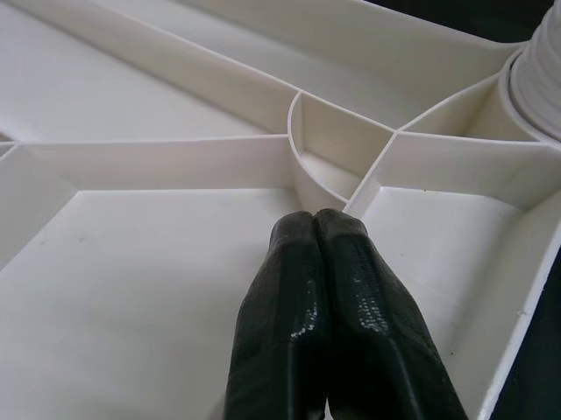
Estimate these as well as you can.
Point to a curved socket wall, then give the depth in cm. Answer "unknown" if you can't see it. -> column 302, row 141, 15.5 cm
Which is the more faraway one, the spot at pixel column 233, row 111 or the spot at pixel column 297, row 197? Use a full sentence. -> Measured from the camera, the farther of the spot at pixel column 233, row 111 and the spot at pixel column 297, row 197 is the spot at pixel column 233, row 111.
